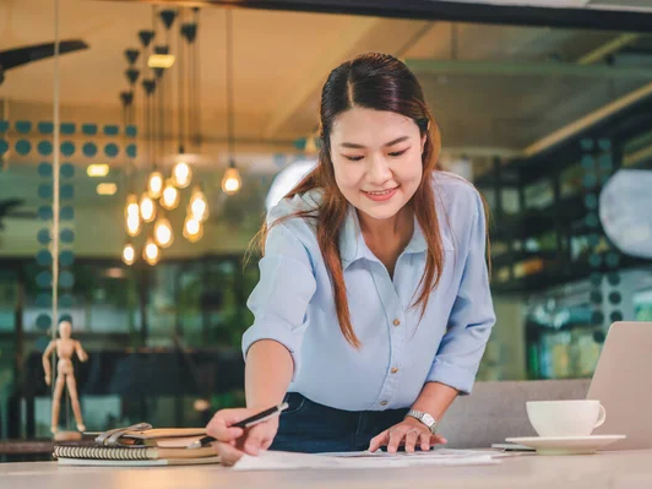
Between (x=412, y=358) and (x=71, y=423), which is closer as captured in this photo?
(x=412, y=358)

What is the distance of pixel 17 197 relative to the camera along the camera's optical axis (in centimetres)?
424

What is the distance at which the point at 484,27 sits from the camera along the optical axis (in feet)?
14.8

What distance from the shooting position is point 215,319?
449 cm

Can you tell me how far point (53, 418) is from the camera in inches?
166

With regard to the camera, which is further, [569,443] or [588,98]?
[588,98]

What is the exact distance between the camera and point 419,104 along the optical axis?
178cm

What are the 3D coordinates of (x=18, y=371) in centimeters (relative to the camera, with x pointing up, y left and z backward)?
(-53, 127, -419)

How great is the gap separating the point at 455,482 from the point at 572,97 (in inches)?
163

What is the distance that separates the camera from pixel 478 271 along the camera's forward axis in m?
1.87

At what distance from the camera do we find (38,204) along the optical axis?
4256 mm

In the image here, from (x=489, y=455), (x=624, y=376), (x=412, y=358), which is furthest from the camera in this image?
(x=412, y=358)

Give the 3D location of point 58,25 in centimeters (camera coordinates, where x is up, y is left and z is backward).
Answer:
(94, 114, -434)

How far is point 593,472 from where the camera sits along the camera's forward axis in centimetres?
93

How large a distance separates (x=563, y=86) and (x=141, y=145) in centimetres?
196

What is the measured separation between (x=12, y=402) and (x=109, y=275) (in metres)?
0.66

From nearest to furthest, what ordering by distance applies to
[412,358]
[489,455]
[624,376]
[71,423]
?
1. [489,455]
2. [624,376]
3. [412,358]
4. [71,423]

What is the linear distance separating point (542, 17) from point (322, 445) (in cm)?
312

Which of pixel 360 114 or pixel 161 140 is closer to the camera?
pixel 360 114

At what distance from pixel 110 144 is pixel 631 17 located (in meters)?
2.40

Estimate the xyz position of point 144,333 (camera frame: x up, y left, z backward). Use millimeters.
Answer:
(-385, 783, -4371)

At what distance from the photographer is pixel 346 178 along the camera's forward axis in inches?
67.0

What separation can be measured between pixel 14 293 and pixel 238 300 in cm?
96
